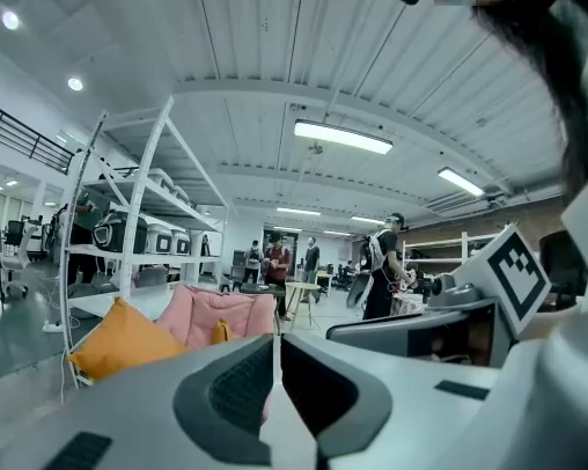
nearer the camera? pixel (295,122) or pixel (419,161)
=> Pixel (295,122).
Tell me if pixel (161,283) is farther away than pixel (320,155). Return a boolean.
=> False
depth from camera for pixel (280,116)
=> 2.06 m.
